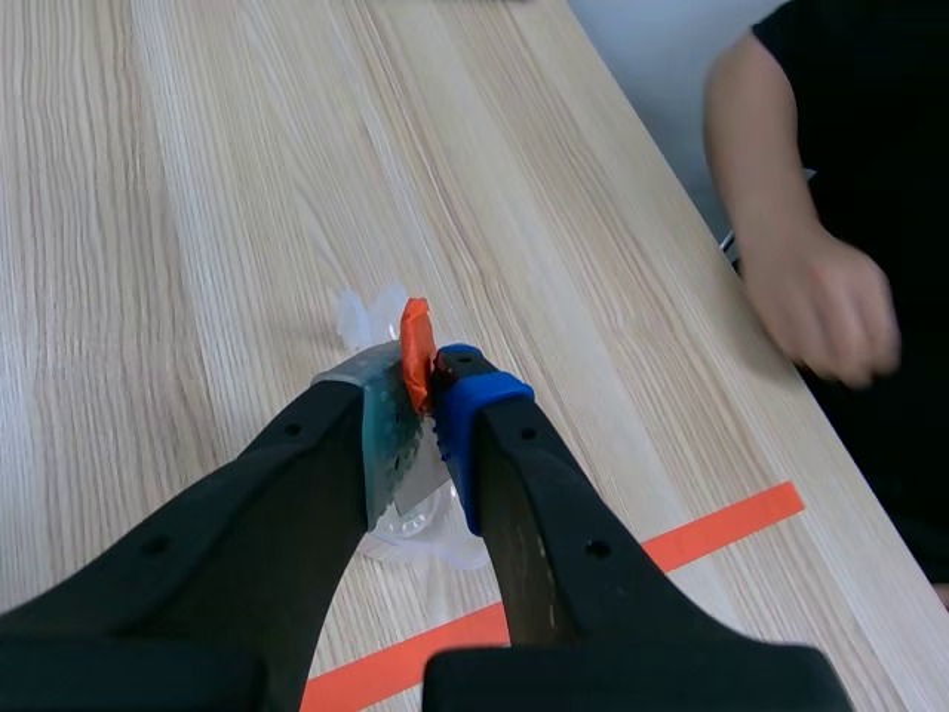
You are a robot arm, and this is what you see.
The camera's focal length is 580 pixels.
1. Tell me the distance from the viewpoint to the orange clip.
Roughly 0.119 metres.
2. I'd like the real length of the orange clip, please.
Best guess, 0.024 metres.
